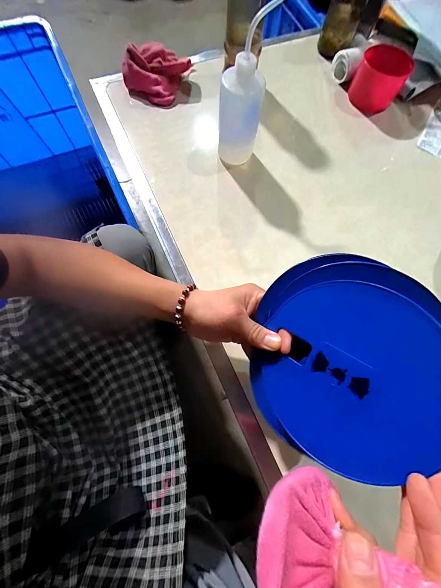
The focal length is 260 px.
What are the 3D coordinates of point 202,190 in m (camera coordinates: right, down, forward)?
(-0.035, -0.201, 0.495)

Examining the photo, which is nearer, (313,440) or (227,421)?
(313,440)

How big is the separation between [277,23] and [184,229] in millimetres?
992

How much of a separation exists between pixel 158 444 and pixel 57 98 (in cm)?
97.8

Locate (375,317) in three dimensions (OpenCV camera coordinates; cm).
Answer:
(13.4, 2.1, 22.1)

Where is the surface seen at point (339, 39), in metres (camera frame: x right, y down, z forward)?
(0.279, -0.599, 0.601)

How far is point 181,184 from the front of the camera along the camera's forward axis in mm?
501

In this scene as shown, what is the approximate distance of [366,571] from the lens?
0.152 m

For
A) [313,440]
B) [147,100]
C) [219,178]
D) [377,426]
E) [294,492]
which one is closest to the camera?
[294,492]

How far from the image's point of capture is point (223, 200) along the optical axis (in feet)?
1.611

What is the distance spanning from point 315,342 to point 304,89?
0.655m

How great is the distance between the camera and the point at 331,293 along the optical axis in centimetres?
24.4

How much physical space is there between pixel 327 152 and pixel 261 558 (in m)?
0.620

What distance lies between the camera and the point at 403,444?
199 millimetres

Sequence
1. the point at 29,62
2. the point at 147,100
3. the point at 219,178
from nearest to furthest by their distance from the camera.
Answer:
the point at 219,178 < the point at 147,100 < the point at 29,62

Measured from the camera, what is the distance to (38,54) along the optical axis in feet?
2.135

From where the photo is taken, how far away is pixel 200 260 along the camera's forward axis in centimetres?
44.2

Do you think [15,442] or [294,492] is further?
[15,442]

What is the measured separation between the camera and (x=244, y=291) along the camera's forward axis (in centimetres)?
30.4

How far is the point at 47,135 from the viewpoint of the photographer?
2.849ft

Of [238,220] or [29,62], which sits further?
[29,62]

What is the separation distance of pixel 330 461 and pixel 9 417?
1.076 feet

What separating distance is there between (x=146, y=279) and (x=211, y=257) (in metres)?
0.144
